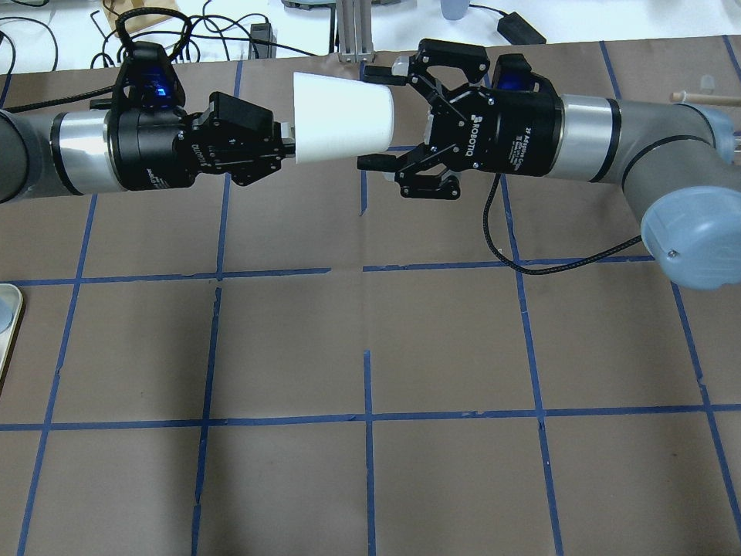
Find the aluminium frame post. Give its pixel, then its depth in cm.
(354, 16), 97.0 cm
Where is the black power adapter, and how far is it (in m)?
(511, 25), 1.168 m
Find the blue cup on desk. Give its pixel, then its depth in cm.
(453, 10), 118.8 cm
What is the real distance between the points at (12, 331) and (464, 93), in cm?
79.5
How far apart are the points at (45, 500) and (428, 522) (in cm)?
53.6
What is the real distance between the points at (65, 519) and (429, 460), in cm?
51.1
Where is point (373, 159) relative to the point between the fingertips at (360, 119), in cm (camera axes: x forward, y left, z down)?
2.7, -1.2, 3.1
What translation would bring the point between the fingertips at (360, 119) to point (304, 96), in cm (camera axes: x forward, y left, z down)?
-5.6, 4.7, -0.3
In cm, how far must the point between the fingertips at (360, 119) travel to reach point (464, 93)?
9.6
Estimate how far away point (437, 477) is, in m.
0.746
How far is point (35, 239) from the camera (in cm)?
94.4
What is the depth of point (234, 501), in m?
0.747
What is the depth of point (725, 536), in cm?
69.9
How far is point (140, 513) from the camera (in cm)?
74.8
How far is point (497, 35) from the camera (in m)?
1.177
